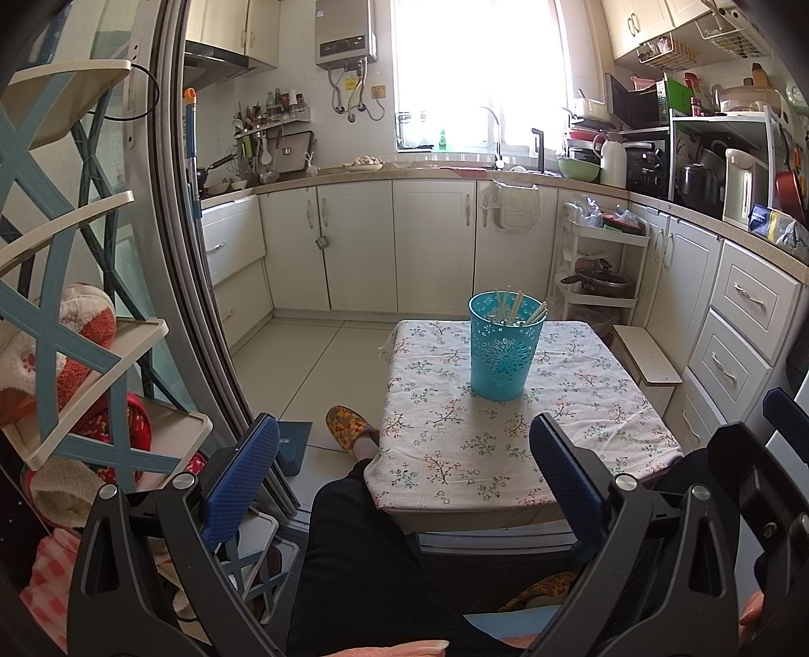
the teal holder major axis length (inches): 8
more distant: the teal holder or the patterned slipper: patterned slipper
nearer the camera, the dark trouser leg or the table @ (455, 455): dark trouser leg
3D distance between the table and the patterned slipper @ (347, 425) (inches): 21
